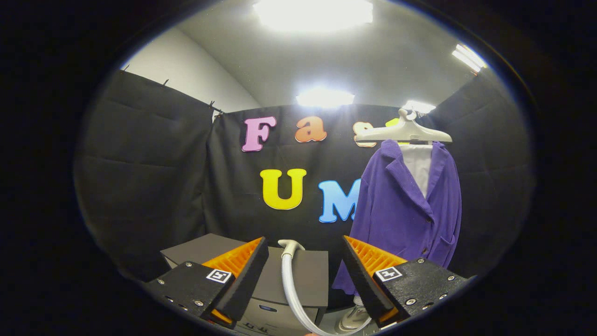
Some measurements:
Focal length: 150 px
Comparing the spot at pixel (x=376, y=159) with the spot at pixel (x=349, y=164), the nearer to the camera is the spot at pixel (x=376, y=159).
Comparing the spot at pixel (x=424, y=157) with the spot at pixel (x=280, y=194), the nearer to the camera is the spot at pixel (x=424, y=157).
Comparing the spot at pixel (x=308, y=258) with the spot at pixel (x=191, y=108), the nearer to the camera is the spot at pixel (x=308, y=258).
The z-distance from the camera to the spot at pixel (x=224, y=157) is 40.6in.
